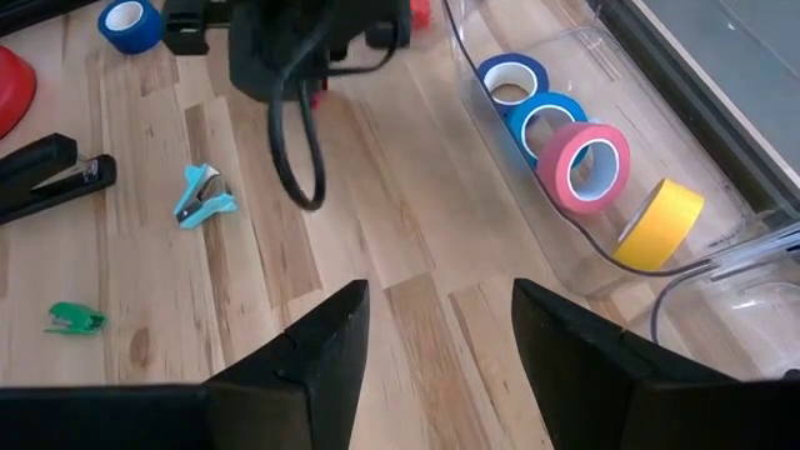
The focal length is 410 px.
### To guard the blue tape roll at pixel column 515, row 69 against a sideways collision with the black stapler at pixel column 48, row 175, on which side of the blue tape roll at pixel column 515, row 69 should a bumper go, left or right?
left

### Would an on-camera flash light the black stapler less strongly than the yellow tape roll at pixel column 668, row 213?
yes

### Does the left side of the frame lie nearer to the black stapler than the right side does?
yes

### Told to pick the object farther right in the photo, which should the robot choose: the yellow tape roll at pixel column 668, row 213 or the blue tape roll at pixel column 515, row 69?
the yellow tape roll

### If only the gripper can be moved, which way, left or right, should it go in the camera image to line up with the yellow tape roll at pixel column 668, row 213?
right

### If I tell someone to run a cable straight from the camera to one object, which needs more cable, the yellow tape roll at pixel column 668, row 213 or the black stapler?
the black stapler

